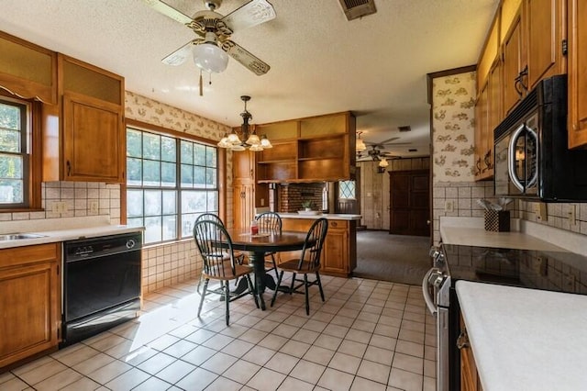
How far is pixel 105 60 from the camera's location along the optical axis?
254cm

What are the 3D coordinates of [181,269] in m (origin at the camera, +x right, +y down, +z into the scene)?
(-1.57, 1.03, 3.91)

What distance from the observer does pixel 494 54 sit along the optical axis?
6.48 feet

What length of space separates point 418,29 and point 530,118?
1.43 m

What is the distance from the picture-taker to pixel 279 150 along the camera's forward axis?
189 inches

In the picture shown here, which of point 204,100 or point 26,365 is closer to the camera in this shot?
point 26,365

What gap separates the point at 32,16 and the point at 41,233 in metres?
1.65

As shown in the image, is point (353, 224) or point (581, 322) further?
point (353, 224)

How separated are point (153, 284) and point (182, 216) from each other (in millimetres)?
1029

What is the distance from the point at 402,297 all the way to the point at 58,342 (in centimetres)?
320

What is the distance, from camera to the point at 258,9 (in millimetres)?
1492

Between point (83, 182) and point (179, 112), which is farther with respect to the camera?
point (179, 112)

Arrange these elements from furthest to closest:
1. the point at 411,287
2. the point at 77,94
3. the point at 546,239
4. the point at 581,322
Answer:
the point at 411,287, the point at 77,94, the point at 546,239, the point at 581,322

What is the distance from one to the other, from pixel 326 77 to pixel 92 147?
238cm

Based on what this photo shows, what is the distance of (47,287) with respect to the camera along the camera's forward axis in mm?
2090

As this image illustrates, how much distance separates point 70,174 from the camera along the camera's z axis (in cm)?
244

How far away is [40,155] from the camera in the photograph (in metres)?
2.51

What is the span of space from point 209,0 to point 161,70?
1289 mm

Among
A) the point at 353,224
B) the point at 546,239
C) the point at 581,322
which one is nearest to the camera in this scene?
the point at 581,322

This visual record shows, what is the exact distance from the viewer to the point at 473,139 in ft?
8.87

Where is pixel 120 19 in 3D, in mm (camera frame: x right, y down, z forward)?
(-1214, -1233, 1964)

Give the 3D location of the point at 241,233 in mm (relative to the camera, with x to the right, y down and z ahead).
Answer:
(-629, 462, 3395)

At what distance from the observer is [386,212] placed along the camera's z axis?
9008 mm
